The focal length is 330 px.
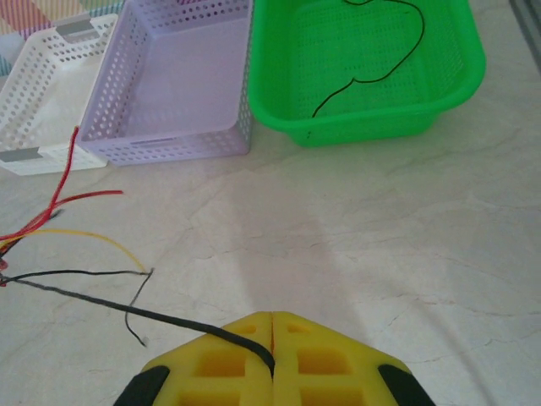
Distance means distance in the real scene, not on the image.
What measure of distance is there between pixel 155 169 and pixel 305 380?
0.516m

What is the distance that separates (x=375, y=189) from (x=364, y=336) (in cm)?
17.9

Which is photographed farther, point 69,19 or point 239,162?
point 69,19

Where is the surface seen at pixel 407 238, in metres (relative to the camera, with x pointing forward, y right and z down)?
(0.390, 0.166, 0.041)

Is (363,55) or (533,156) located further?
(363,55)

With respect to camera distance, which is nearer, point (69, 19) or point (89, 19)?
point (89, 19)

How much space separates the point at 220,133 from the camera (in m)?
0.436

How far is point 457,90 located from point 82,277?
0.540 metres

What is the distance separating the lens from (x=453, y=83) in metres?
0.388

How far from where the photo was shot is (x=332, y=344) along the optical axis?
2.81 inches

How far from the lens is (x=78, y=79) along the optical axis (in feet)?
2.237

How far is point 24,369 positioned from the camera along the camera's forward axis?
0.447 meters

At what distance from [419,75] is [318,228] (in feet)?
0.878

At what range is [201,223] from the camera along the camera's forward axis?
1.542 feet

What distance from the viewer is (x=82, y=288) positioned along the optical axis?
476 millimetres

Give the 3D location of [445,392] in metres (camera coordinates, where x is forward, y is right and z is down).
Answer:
(0.321, 0.175, 0.184)

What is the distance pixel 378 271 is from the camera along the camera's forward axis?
0.383 metres
